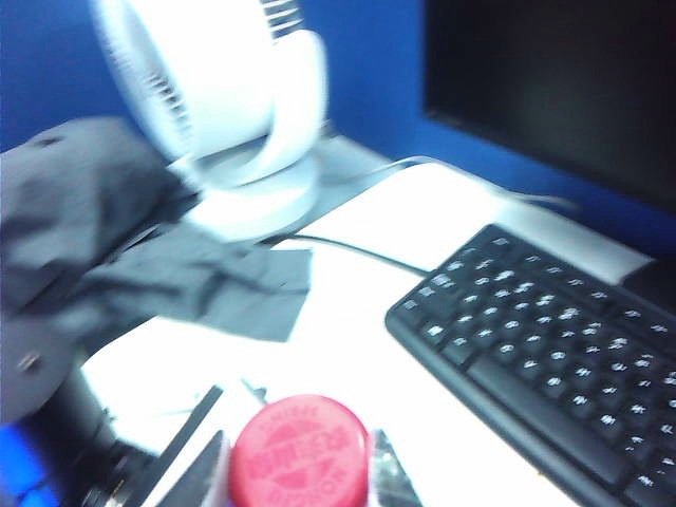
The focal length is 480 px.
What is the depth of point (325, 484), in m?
0.09
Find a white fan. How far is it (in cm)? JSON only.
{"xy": [222, 78], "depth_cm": 44.0}
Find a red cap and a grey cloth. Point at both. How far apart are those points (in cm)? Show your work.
Red cap: at (301, 453), depth ≈ 9.4 cm
Grey cloth: at (88, 187), depth ≈ 41.9 cm
Gap in the image plane ≈ 23.4 cm
Depth gap = 41.9 − 9.4 = 32.5 cm
Total distance = √(gap in the image plane² + depth gap²) = √(23.4² + 32.5²) = 40.0 cm
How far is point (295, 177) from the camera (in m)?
0.59
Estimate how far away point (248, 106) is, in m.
0.47
